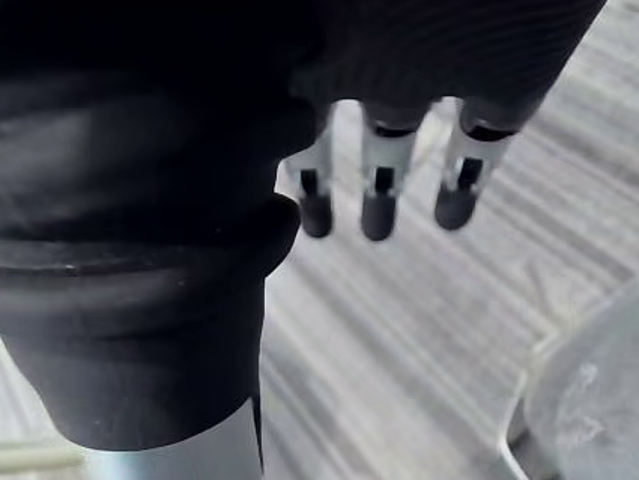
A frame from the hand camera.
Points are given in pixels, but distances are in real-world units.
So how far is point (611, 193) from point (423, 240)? 21.0 centimetres
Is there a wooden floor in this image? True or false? True
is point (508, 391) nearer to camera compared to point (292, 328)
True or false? True
